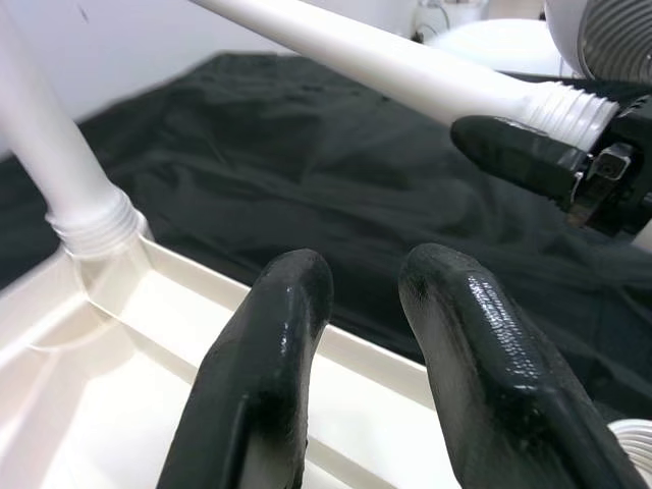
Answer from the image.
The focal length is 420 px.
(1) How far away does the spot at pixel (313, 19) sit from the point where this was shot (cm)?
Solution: Roughly 23.3 centimetres.
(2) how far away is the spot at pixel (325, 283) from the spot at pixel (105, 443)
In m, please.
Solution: Roughly 0.202 metres.
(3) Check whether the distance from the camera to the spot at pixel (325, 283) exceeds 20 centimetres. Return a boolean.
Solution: False
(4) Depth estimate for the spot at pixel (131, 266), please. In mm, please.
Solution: Roughly 271 millimetres.
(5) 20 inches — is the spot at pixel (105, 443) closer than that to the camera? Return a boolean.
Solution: True
